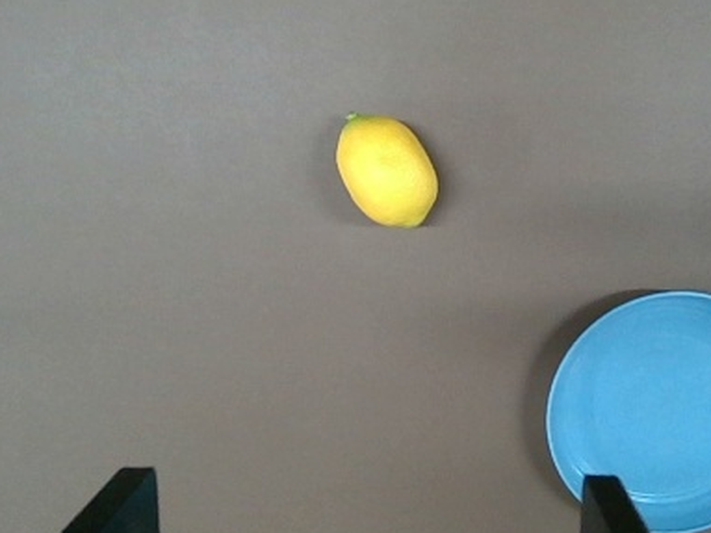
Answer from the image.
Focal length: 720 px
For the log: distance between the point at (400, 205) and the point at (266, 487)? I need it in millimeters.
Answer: 266 mm
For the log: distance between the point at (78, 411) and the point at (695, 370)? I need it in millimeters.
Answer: 495 mm
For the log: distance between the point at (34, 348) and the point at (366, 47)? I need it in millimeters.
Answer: 355 mm
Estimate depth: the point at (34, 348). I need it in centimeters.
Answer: 59.8 cm
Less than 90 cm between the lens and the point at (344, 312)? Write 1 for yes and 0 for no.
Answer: 1
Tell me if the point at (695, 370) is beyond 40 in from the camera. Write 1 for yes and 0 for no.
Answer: 0
